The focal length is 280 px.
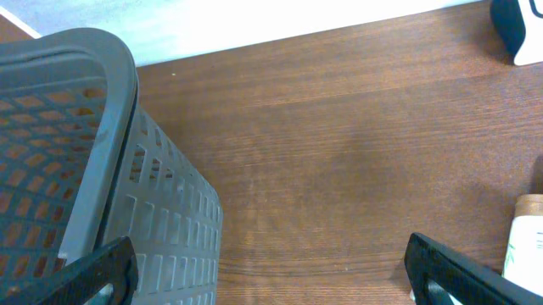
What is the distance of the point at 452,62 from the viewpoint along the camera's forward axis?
1.416 ft

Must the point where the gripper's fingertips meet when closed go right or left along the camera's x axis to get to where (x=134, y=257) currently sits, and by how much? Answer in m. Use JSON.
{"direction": "left", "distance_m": 0.048}

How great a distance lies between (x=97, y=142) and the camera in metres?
0.149

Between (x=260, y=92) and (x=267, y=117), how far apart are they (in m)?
0.054

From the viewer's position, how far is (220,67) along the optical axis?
541 millimetres

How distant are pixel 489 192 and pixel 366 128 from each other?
0.178m

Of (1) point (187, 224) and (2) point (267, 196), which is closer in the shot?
(1) point (187, 224)

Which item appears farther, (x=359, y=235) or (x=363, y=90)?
(x=363, y=90)

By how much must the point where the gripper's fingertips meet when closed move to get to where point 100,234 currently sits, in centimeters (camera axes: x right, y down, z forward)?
(-8.4, 0.7, 4.0)

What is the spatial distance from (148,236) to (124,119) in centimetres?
9.5

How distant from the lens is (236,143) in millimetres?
467

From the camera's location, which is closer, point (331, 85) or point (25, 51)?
point (25, 51)

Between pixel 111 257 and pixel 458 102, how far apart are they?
0.469 metres

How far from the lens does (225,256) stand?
0.397 meters

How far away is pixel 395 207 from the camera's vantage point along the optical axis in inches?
14.57

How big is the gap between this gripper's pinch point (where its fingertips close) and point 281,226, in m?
0.309

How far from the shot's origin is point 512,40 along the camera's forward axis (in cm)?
39.5

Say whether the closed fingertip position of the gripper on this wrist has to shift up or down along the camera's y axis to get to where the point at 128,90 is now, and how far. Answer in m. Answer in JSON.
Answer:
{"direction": "up", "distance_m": 0.071}

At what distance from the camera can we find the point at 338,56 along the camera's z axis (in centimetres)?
48.6

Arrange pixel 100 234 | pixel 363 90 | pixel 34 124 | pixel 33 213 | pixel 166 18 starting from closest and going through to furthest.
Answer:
1. pixel 100 234
2. pixel 34 124
3. pixel 33 213
4. pixel 363 90
5. pixel 166 18

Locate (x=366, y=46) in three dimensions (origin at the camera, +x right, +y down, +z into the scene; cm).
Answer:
(16.5, -18.8, 48.2)

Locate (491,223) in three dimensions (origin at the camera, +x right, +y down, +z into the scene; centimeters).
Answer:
(27.1, 8.7, 33.7)

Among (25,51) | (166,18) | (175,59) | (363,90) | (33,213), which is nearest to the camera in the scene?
(25,51)

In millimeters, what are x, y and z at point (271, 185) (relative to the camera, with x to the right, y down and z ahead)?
(0, 50, 423)

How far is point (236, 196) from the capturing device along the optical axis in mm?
430

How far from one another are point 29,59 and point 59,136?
13.9 centimetres

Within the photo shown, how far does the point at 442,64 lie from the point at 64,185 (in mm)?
606
